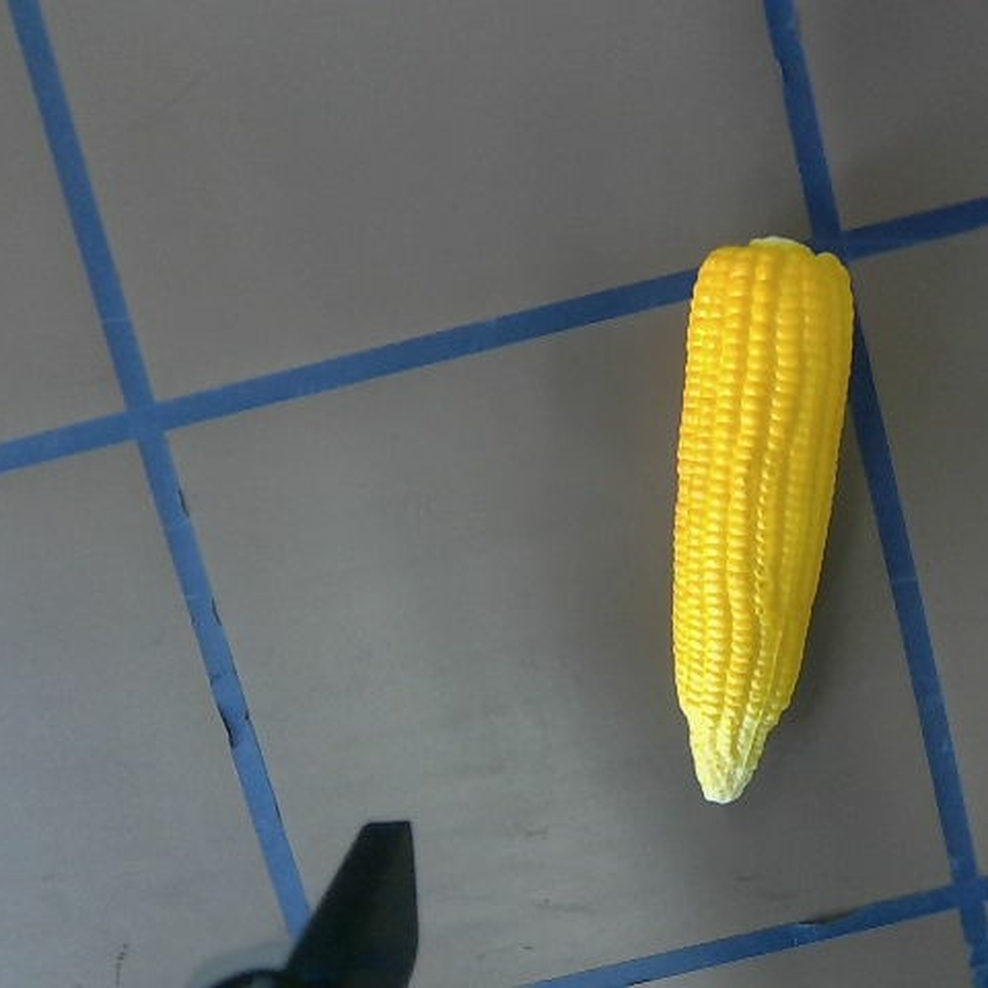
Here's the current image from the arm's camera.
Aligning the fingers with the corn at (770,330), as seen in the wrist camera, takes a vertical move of 0.093 m up.
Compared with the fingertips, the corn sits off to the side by 0.031 m right.
